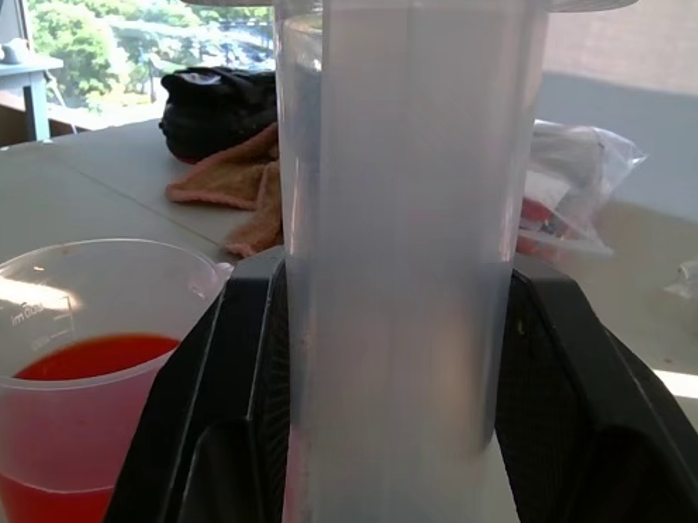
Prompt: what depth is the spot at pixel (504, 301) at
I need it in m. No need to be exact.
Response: 0.08 m

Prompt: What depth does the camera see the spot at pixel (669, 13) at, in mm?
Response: 687 mm

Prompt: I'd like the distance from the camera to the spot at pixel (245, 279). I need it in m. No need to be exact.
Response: 0.08 m

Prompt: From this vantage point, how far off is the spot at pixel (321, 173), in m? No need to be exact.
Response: 0.08 m

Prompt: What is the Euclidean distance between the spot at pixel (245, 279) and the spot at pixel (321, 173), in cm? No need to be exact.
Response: 2 cm

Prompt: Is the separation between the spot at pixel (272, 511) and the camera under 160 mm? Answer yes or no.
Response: yes

